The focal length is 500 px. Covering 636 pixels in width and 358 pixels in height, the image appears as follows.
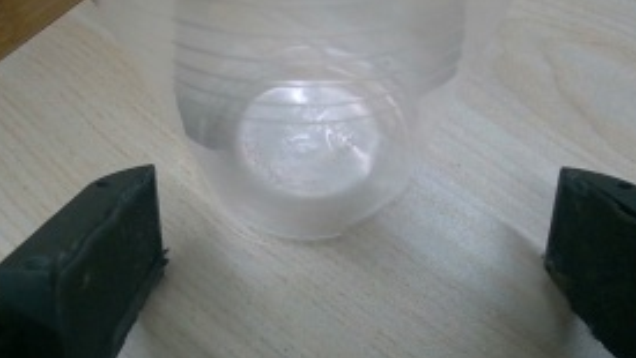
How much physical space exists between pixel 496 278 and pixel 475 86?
0.160 ft

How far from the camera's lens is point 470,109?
4.81 inches

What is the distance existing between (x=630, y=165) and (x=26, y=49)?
152mm

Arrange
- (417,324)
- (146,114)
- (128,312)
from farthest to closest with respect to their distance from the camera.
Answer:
1. (146,114)
2. (417,324)
3. (128,312)

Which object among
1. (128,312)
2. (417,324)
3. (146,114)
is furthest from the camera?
(146,114)

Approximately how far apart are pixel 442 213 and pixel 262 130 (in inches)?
1.68

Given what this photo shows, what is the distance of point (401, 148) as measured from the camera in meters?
0.115

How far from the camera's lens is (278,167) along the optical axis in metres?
0.101

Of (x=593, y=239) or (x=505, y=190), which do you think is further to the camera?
(x=505, y=190)

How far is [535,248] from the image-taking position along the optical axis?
0.349ft

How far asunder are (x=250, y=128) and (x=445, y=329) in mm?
55

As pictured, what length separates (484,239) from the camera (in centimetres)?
10.7

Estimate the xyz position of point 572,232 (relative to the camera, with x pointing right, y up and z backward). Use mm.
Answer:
(42, -9, -85)

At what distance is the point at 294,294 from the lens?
0.101 m

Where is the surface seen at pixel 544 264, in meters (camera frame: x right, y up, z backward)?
(0.046, -0.017, -0.104)

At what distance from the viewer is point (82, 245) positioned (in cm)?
6.3

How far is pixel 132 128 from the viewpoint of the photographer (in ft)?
0.389

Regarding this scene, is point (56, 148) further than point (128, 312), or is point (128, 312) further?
point (56, 148)

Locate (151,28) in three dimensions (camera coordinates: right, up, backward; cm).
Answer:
(-4.5, 4.1, -13.3)

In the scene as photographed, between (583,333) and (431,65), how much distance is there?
2.65 inches

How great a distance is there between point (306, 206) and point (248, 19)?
5.6 cm

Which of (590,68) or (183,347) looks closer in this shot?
(183,347)

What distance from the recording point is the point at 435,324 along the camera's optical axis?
0.098 metres
